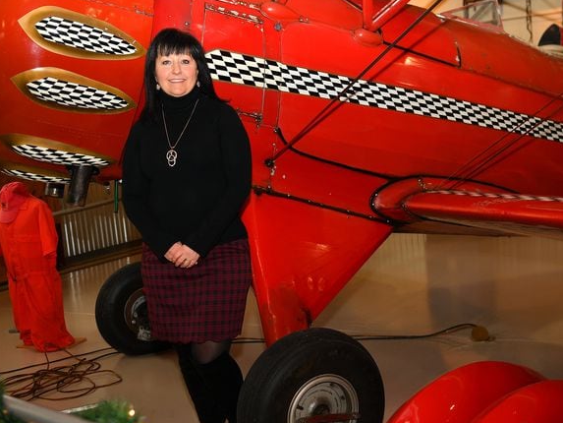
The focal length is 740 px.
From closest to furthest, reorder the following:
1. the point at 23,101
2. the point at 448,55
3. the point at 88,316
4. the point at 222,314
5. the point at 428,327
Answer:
the point at 222,314
the point at 23,101
the point at 448,55
the point at 428,327
the point at 88,316

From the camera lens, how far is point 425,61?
374 cm

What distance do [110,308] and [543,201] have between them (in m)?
2.78

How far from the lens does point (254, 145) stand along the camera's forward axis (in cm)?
343

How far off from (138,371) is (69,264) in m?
4.88

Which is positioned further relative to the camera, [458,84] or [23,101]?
[458,84]

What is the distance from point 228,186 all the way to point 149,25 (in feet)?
3.52

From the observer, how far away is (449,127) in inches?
151

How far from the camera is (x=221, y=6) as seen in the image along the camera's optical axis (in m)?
3.27

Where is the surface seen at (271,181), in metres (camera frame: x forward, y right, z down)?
(3.51, -0.05, -0.14)

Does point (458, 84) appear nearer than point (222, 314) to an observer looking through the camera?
No

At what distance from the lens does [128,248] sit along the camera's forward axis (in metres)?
10.3

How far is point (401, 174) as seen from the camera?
3.83 meters

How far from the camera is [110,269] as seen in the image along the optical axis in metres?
8.69

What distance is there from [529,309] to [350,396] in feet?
9.88

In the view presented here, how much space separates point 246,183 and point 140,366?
2417 mm

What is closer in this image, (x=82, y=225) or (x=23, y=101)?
(x=23, y=101)

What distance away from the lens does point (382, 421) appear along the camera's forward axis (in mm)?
3189

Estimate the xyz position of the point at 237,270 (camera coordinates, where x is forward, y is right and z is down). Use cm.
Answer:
(265, -16, 21)

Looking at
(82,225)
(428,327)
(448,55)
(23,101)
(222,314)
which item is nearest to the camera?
(222,314)

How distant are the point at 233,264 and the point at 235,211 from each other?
0.21 metres

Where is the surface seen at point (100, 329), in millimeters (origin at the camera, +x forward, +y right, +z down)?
(4757, -1163, 755)

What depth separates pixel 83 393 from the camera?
419 centimetres
